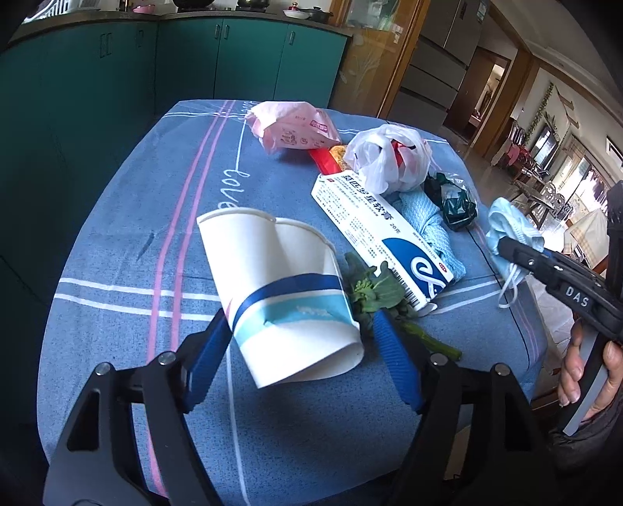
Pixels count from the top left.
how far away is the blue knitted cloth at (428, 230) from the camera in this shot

191 mm.

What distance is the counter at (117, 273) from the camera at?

127 mm.

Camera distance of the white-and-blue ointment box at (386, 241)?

167 mm.

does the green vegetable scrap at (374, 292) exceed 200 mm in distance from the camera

No.

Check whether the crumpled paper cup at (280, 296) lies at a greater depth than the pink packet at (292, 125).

No.

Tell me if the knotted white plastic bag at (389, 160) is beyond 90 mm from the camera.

Yes.

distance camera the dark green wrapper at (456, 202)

229 mm.

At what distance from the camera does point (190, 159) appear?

225 mm.

